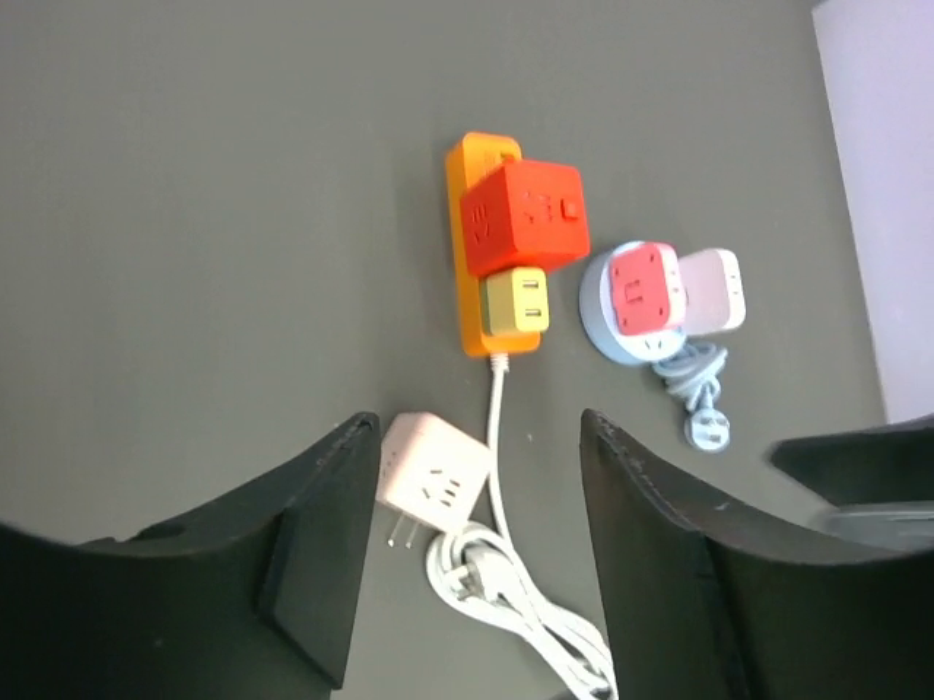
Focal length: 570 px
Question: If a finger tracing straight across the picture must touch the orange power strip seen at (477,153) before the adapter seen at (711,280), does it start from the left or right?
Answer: Left.

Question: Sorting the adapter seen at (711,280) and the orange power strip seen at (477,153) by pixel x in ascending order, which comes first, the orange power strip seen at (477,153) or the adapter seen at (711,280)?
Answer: The orange power strip.

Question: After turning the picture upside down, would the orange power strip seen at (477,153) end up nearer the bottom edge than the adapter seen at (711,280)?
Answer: Yes.

